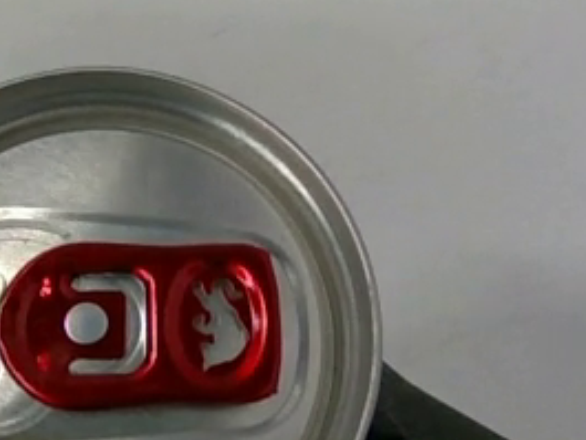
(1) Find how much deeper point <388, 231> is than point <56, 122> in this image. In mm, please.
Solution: The gap is 209 mm.
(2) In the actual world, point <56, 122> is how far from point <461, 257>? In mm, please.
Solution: That's roughly 218 mm.
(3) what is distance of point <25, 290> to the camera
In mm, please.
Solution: Close to 72 mm.
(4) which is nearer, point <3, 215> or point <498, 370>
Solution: Point <3, 215> is in front.
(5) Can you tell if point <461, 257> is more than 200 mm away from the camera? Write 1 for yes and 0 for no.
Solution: 1
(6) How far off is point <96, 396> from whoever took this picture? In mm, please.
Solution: Approximately 69 mm.
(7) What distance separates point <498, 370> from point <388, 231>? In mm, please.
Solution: It comes to 55 mm.
